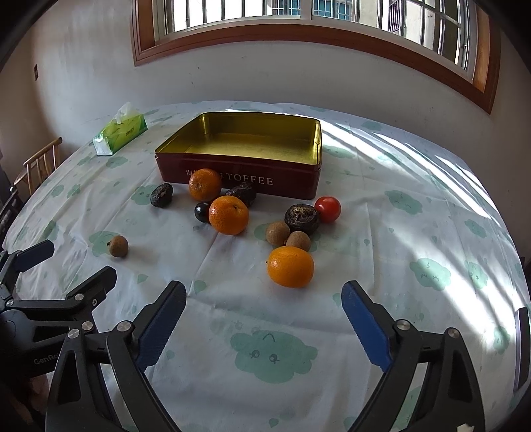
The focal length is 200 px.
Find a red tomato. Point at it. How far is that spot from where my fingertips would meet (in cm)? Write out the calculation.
Where the fingertips would meet: pixel (266, 281), depth ~ 12.9 cm
Red tomato: pixel (328, 209), depth ~ 21.4 cm
Ahead = object depth - fingertip depth = 21.4 - 12.9 = 8.5 cm
Right of the fingertips ~ 6.8 cm
Down from the fingertips ~ -5.4 cm
Total distance = sqrt(ahead**2 + right**2 + down**2) = sqrt(8.5**2 + 6.8**2 + (-5.4)**2) = 12.2 cm
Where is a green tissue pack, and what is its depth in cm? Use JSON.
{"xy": [120, 133], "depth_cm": 36.6}
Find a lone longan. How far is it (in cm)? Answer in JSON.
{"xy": [118, 246], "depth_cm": 18.4}
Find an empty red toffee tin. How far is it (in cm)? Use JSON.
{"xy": [239, 173], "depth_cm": 24.5}
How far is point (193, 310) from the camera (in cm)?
16.1
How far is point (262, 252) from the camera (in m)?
0.20
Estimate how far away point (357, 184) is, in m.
0.28
